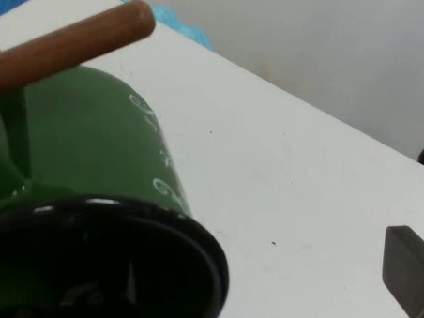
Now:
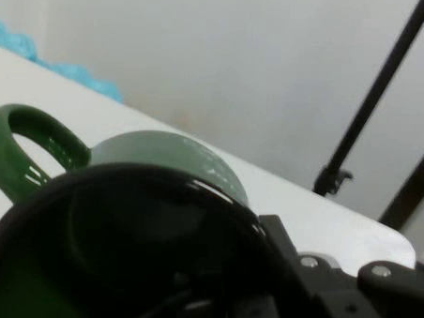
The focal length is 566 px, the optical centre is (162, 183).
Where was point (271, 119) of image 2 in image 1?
[366, 80]
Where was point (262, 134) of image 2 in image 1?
[352, 95]
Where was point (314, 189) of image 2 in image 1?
[419, 160]
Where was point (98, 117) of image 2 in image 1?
[190, 67]
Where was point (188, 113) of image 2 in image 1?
[272, 67]
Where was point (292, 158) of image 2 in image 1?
[383, 123]
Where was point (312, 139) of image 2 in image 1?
[410, 104]
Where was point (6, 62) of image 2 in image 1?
[94, 0]
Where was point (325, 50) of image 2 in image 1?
out of view
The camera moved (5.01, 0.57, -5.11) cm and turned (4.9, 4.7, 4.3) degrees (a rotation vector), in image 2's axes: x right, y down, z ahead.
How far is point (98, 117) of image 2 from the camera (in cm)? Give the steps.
Match in image 1: (190, 67)
Lens distortion: small
Without the rotation = (190, 67) rotated by (-4.9, -4.7, -4.3) degrees = (137, 117)
Disparity in x = 137 - 98 = 39 px
Pixels from centre = 137 - 162 = -25 px
Depth = (focal length × move right - pixels from centre × move ahead) / disparity = (566 × 5.01 - (-25) × (-5.11)) / 39 = (2835.66 - 127.75) / 39 = 2707.91 / 39 = 69.4 cm
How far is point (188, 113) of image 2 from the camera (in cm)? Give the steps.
Match in image 1: (272, 67)
Lens distortion: small
Without the rotation = (272, 67) rotated by (-4.9, -4.7, -4.3) degrees = (216, 112)
Disparity in x = 216 - 188 = 28 px
Pixels from centre = 216 - 162 = 54 px
Depth = (focal length × move right - pixels from centre × move ahead) / disparity = (566 × 5.01 - 54 × (-5.11)) / 28 = (2835.66 - (-275.94)) / 28 = 3111.6 / 28 = 111.1 cm
